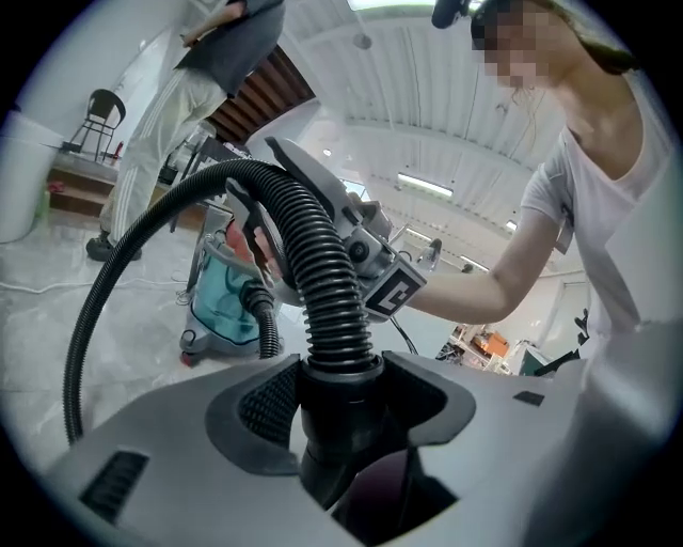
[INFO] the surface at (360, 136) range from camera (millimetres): 2783
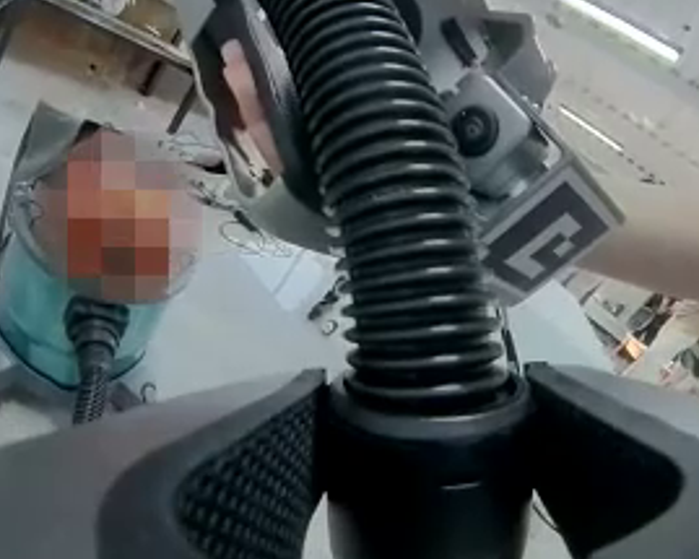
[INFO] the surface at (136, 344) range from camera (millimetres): 707
